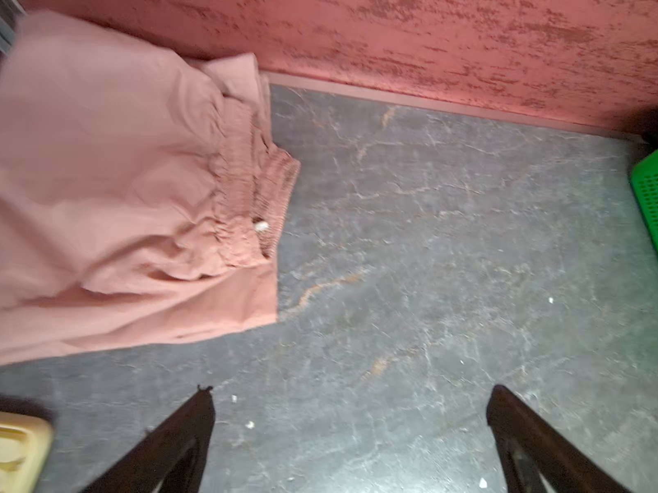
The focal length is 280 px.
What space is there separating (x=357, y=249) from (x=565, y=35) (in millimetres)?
382

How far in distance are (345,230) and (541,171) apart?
0.353 meters

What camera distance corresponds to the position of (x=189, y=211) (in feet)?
0.968

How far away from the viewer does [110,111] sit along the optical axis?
12.13 inches

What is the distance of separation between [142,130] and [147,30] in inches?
5.91

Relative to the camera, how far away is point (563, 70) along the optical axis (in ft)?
1.280

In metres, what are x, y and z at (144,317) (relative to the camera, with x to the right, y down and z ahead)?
(-0.167, 0.061, 0.270)

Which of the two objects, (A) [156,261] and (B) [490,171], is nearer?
(A) [156,261]

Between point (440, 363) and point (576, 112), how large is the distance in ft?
1.646

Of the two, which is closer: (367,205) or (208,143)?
(208,143)

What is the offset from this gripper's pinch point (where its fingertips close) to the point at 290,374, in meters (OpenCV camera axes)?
(-0.048, 0.078, 0.210)

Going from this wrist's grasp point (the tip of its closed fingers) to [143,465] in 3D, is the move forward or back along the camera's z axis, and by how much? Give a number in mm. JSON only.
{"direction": "back", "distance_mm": 25}

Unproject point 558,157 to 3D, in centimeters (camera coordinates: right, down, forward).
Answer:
(39.5, -14.3, 44.5)

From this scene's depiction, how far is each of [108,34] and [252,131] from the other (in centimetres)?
15.4

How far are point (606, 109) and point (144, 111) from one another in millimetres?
717

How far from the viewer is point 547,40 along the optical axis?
34.8cm

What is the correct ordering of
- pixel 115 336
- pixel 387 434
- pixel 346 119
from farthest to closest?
1. pixel 346 119
2. pixel 387 434
3. pixel 115 336

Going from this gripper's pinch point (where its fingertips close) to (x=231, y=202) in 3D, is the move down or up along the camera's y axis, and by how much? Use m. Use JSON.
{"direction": "up", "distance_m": 0.094}

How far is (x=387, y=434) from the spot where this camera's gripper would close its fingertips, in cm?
25.9

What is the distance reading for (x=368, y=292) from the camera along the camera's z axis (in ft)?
1.111

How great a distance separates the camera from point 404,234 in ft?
1.199

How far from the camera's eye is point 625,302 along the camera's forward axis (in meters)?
0.394

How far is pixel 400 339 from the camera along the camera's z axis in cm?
33.0

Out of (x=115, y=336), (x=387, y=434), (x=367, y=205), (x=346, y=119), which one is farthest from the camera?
(x=346, y=119)

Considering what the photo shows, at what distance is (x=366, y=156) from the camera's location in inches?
15.19

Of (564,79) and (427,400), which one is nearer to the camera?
(427,400)

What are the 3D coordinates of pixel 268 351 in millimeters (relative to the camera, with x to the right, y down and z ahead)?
(-64, 106, 307)
